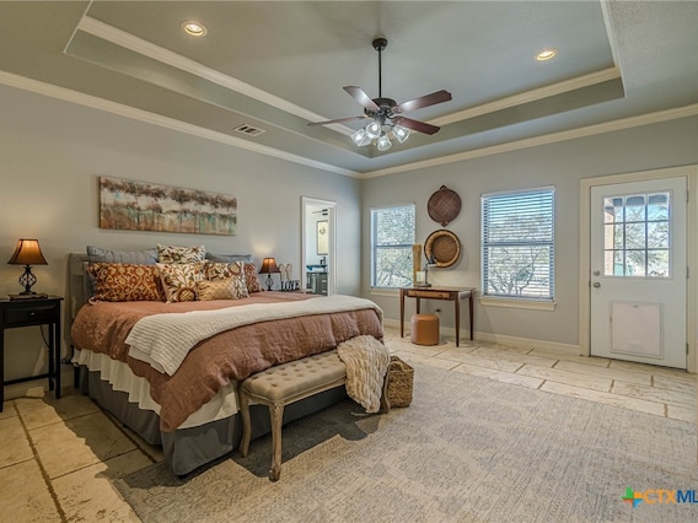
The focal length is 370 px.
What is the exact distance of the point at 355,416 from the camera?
2.75 metres

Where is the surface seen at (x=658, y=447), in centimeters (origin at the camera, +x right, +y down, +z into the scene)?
(192, 116, 238)

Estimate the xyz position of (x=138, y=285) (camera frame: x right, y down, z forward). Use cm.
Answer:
(-186, 21, 315)

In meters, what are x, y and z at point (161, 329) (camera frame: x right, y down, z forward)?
(-1.10, 0.40, 2.10)

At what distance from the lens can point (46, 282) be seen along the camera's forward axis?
3.16m

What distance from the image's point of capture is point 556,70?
361 cm

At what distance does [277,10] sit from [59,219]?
2.64m

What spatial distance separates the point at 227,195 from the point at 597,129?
14.6 ft

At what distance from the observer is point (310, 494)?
1843 millimetres

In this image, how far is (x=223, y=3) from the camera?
8.36 ft

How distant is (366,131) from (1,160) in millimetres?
3062

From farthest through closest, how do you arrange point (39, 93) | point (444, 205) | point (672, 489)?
point (444, 205) → point (39, 93) → point (672, 489)

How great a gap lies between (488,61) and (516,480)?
335 centimetres

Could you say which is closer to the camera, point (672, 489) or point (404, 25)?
point (672, 489)

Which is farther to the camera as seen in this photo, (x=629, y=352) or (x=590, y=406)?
(x=629, y=352)

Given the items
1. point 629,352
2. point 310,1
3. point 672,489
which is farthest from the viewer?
point 629,352

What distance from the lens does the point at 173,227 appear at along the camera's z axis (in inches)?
158

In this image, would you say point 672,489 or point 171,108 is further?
point 171,108

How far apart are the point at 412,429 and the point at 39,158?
12.6ft

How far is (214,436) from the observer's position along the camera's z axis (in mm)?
2086

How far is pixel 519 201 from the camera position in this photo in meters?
5.03

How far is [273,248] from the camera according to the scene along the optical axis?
5.13m

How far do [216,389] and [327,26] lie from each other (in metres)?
2.73
